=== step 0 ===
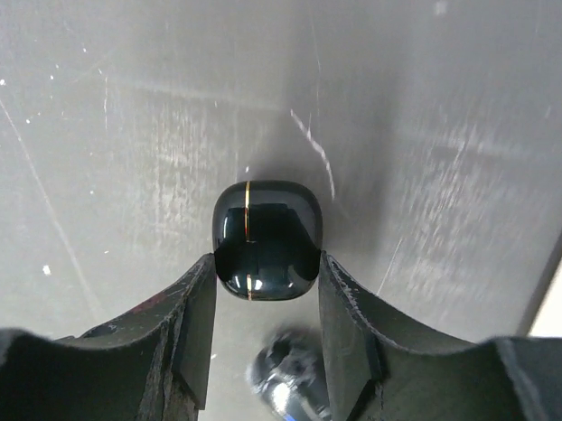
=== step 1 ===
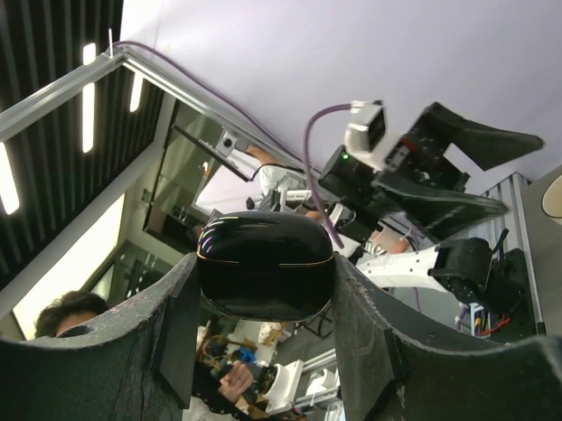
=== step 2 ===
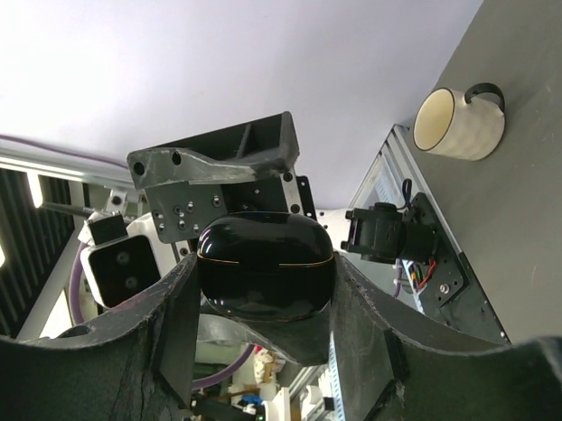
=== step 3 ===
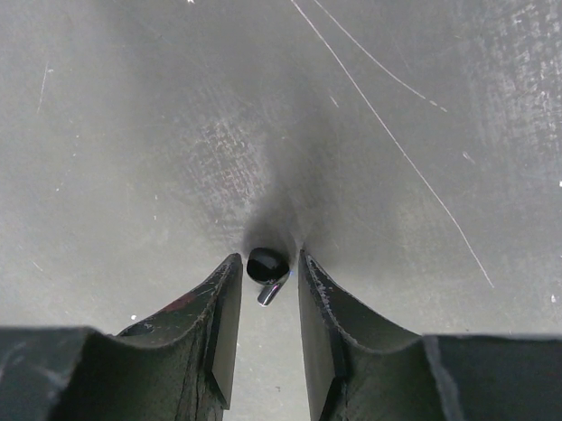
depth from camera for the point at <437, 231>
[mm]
Approximately 132 mm
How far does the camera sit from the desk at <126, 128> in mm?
Approximately 142 mm
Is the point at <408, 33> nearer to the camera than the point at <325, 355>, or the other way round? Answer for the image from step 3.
The point at <325, 355>
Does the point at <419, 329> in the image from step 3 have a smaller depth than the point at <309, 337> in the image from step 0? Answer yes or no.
Yes
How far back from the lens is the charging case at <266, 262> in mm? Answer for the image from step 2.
Approximately 130 mm
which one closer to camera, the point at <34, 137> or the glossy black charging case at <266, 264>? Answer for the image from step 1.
The glossy black charging case at <266, 264>
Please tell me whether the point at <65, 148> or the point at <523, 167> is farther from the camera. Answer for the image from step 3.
The point at <65, 148>
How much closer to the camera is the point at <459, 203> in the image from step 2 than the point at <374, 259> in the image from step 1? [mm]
163 mm
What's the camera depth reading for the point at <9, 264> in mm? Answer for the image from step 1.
Approximately 3358 mm
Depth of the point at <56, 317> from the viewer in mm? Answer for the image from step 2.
Approximately 3988 mm
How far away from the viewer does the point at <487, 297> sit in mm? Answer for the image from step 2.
Approximately 455 mm
